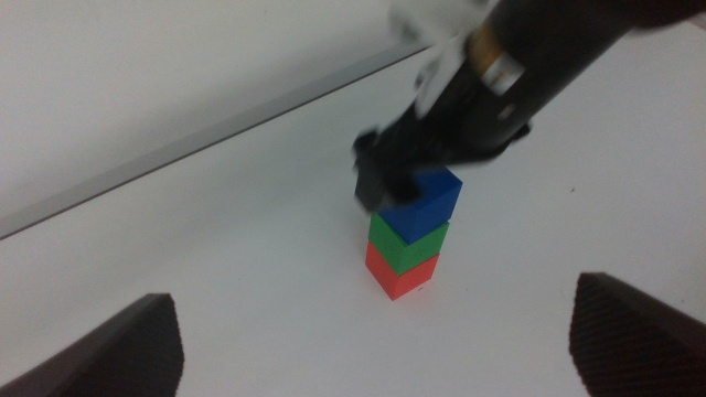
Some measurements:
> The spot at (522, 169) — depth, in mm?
Around 619 millimeters.
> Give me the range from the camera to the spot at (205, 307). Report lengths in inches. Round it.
Around 19 inches.
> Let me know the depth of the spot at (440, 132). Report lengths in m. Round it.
0.31 meters, roughly.
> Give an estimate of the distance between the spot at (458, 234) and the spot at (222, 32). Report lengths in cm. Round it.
~36 centimeters
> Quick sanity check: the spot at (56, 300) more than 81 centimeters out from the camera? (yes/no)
no
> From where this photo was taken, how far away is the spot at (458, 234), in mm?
Roughly 556 millimeters from the viewpoint.
